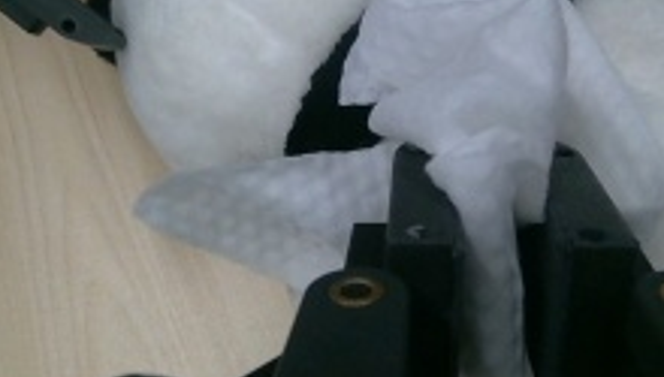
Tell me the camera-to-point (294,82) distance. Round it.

That's 15 cm.

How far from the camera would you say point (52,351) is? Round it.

Approximately 23 cm.

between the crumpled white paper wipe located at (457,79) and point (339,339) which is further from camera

The crumpled white paper wipe located at (457,79) is further.

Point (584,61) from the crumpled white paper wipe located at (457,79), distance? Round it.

The distance is about 2 cm.

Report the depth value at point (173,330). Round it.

Depth: 22 cm.

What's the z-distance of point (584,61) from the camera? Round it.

Depth: 10 cm.

